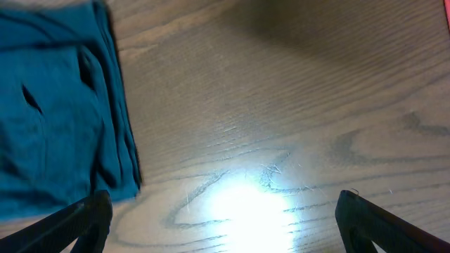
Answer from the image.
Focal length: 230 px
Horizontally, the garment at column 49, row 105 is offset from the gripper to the left.
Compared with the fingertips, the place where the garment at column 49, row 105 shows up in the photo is higher.
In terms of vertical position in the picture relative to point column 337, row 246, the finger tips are further up.
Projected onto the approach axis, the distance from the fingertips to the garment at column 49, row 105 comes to 23.7 centimeters.
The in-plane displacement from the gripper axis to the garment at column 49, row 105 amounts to 25.4 centimeters left and 3.9 centimeters down.
